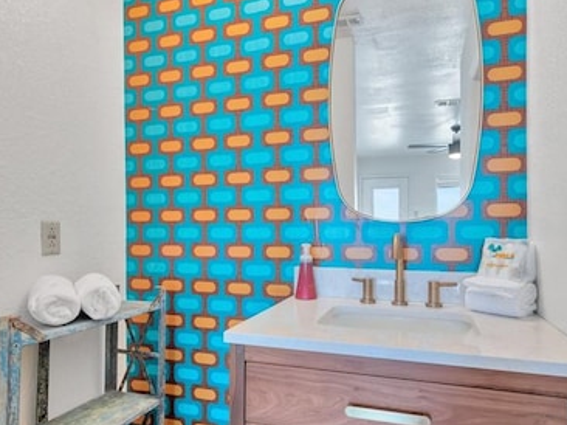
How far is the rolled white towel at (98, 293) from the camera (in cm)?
116.2
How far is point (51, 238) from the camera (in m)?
1.289
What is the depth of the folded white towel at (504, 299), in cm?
106.1
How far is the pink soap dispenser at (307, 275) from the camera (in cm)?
132.0
